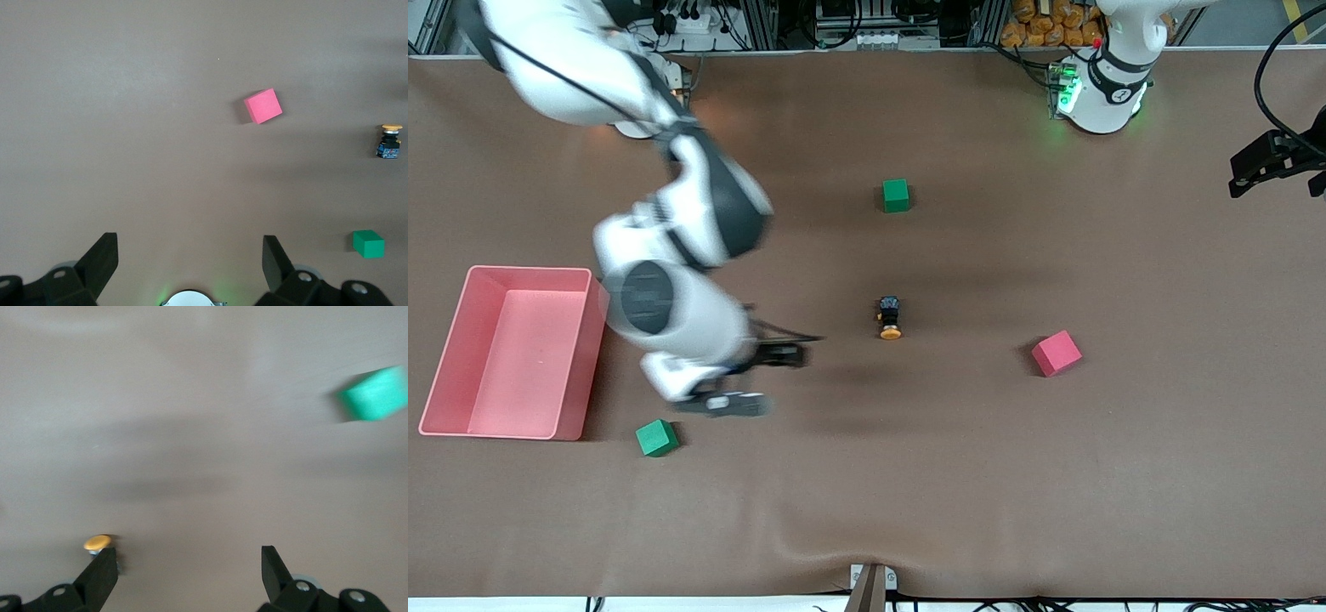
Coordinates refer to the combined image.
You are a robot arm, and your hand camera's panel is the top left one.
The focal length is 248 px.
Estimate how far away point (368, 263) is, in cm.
68.6
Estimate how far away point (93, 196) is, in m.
0.656
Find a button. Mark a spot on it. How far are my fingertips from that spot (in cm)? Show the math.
Where the fingertips would meet: at (190, 249), depth ≈ 16.4 cm
Button: at (389, 141), depth ≈ 58.4 cm
Forward = object depth - fingertip depth = 58.4 - 16.4 = 42.0 cm
Right of the fingertips ≈ 44.7 cm
Down from the fingertips ≈ -9.5 cm
Total distance = √(forward² + right² + down²) = √(42.0² + 44.7² + (-9.5)²) = 62.1 cm
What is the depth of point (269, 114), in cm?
54.1
